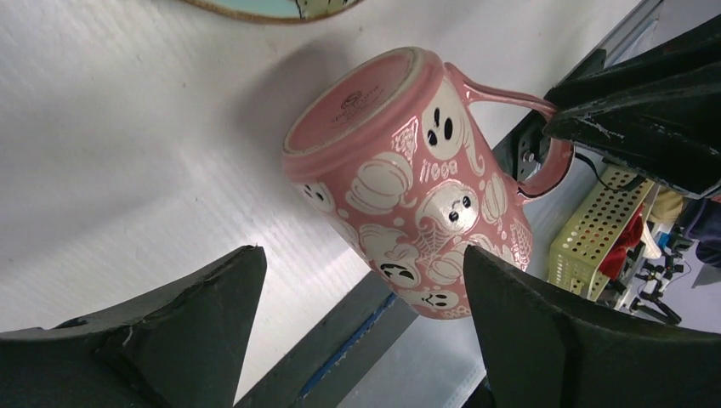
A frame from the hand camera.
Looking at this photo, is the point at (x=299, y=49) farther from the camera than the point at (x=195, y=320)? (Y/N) Y
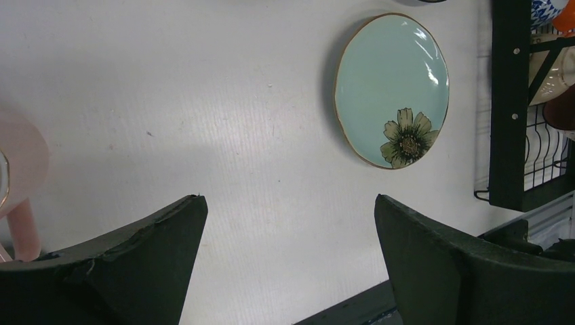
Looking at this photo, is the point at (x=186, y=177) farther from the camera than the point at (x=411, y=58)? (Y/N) N
